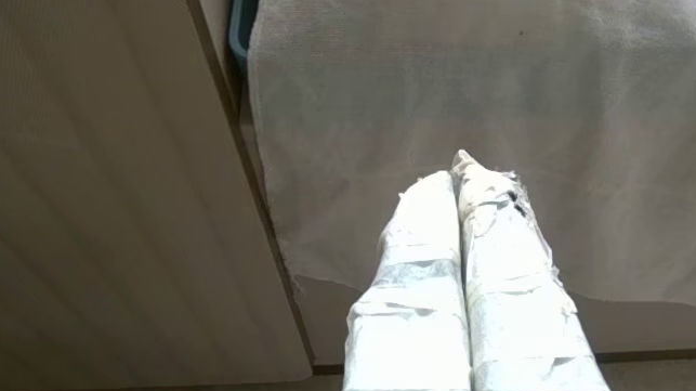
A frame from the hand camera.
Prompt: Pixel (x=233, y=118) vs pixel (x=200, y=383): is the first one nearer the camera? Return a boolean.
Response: True

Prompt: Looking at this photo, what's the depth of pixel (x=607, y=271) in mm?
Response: 487 millimeters.

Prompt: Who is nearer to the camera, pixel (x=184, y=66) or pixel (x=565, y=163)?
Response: Pixel (x=184, y=66).

